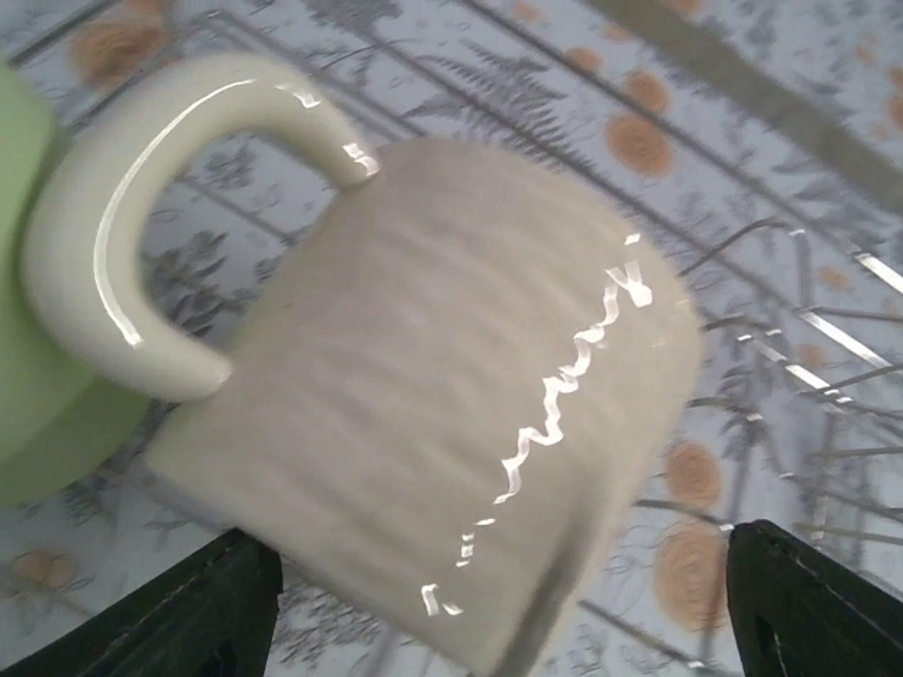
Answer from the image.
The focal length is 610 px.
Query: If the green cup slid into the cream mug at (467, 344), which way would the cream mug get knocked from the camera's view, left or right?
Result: right
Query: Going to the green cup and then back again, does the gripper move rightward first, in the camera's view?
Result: no
